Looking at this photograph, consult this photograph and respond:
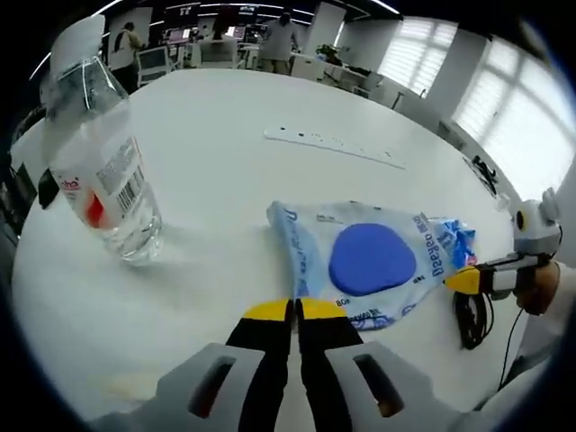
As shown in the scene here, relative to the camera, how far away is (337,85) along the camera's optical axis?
2.585m

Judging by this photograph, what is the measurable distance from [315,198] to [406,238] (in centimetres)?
12.2

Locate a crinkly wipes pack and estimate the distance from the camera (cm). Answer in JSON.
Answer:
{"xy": [360, 261], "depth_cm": 16.6}

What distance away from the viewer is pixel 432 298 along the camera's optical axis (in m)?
0.169

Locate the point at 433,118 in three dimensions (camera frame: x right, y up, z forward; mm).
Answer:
(1212, 840, 1169)

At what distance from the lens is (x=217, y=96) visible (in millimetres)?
362

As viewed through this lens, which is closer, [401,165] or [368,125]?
[401,165]

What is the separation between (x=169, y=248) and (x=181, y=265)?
2.1cm

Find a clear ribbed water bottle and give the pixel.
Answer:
[98,175]

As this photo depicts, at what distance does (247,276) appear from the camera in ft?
0.476

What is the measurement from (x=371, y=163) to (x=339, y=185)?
11.5cm

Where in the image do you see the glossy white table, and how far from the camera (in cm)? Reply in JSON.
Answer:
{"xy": [207, 171], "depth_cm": 20.5}

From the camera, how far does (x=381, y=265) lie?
6.64 inches

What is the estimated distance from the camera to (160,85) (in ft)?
1.296

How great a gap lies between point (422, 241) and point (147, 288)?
297mm

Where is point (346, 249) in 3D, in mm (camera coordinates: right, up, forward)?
(48, -32, 170)

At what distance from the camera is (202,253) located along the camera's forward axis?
14.7cm

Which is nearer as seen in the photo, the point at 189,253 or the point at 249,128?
the point at 189,253

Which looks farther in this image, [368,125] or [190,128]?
[368,125]

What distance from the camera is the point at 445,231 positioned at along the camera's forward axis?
0.672 feet
